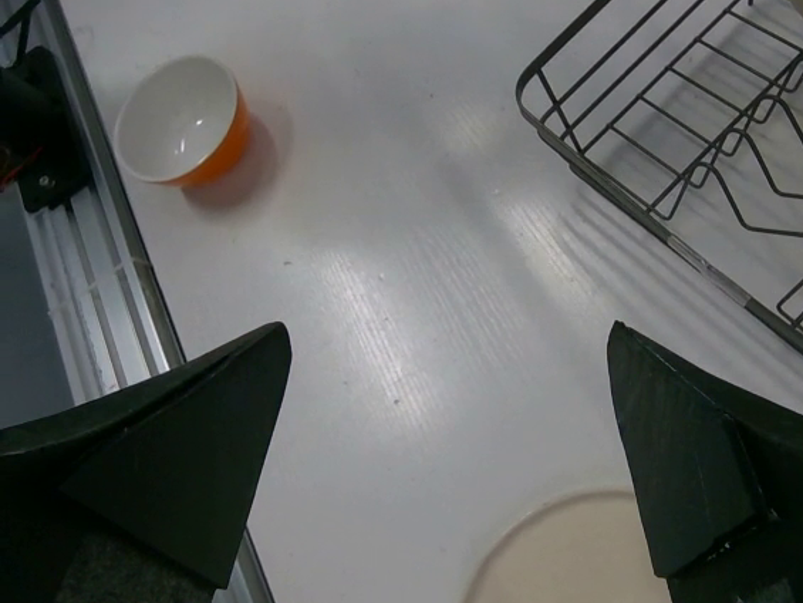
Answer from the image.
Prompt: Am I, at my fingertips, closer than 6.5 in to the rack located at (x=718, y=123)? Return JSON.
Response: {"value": false}

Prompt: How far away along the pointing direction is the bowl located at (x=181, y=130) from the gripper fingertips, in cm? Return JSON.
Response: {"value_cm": 32.7}

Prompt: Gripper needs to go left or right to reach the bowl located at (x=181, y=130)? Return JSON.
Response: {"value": "left"}

